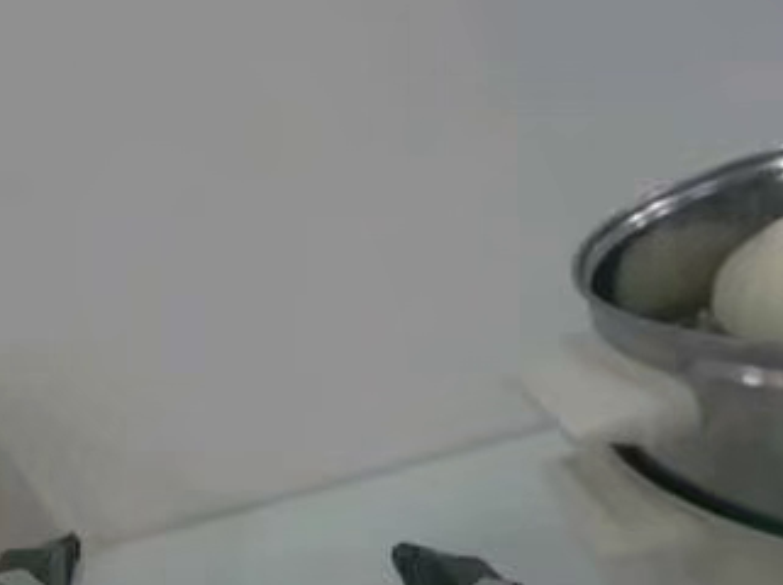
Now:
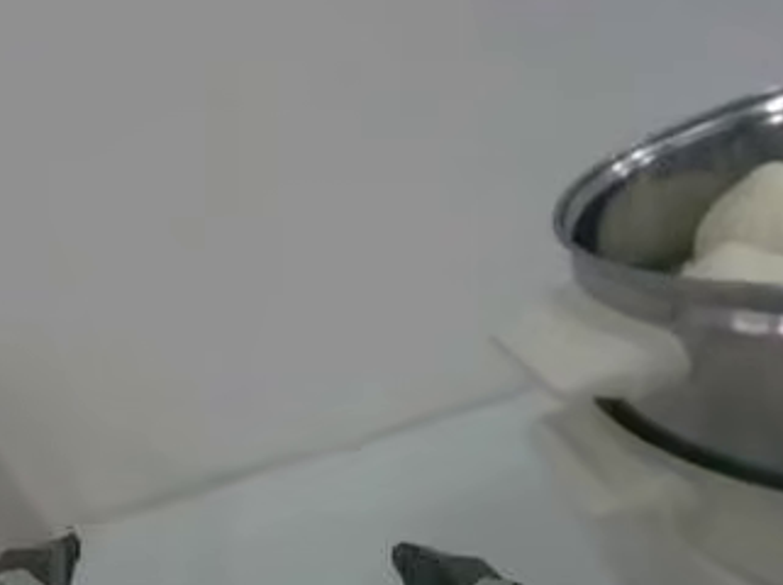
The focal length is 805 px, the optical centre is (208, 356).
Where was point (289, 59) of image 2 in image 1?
[319, 100]
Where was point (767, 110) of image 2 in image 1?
[782, 166]
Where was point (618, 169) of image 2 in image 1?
[636, 220]
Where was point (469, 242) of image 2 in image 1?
[491, 281]
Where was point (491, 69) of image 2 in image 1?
[516, 114]
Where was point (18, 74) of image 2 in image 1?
[58, 108]
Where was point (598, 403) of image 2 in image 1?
[614, 449]
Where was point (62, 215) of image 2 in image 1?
[95, 244]
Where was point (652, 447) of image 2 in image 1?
[665, 491]
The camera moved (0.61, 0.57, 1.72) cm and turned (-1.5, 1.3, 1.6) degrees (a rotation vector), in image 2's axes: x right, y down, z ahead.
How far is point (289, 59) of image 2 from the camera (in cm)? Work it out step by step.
Match in image 1: (319, 100)
Lens distortion: small
Corrected for the turn = (319, 100) rotated by (1.5, -1.3, -1.6) degrees = (294, 75)
Shift in y = 75 − 59 = 16 px
Pixels from centre = 75 − 356 = -281 px
Depth = (focal length × move down − pixels from centre × move ahead) / shift = (805 × 0.57 − (-281) × 1.72) / 16 = (458.85 − (-483.32)) / 16 = 942.17 / 16 = 58.9 cm
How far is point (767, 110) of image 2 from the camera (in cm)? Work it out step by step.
Match in image 1: (782, 166)
Lens distortion: small
Corrected for the turn = (782, 166) rotated by (1.5, -1.3, -1.6) degrees = (753, 131)
Shift in y = 131 − 110 = 21 px
Pixels from centre = 131 − 356 = -225 px
Depth = (focal length × move down − pixels from centre × move ahead) / shift = (805 × 0.57 − (-225) × 1.72) / 21 = (458.85 − (-387)) / 21 = 845.85 / 21 = 40.3 cm
